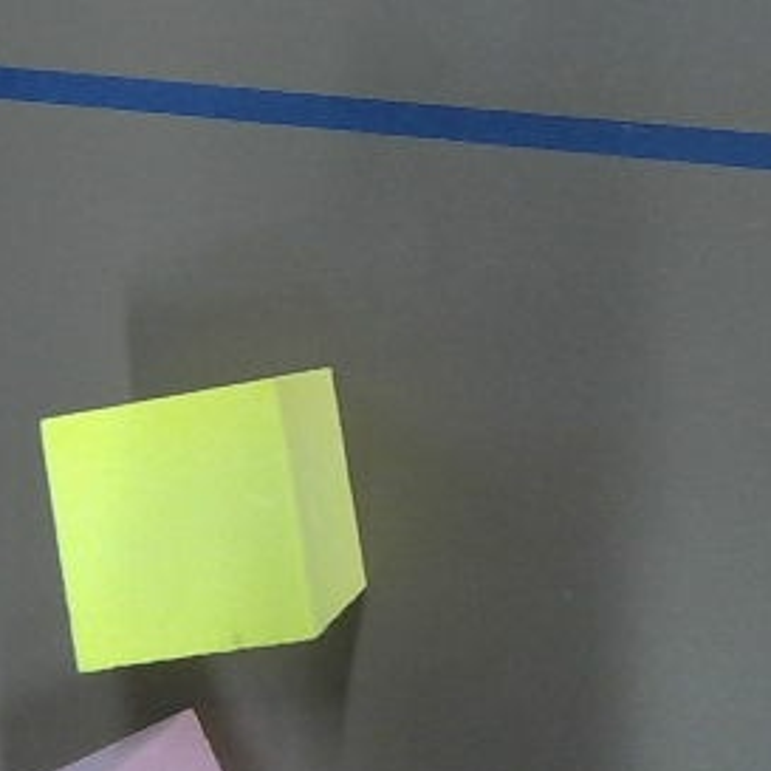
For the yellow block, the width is 7.7 cm.
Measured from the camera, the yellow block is 31.5 cm away.
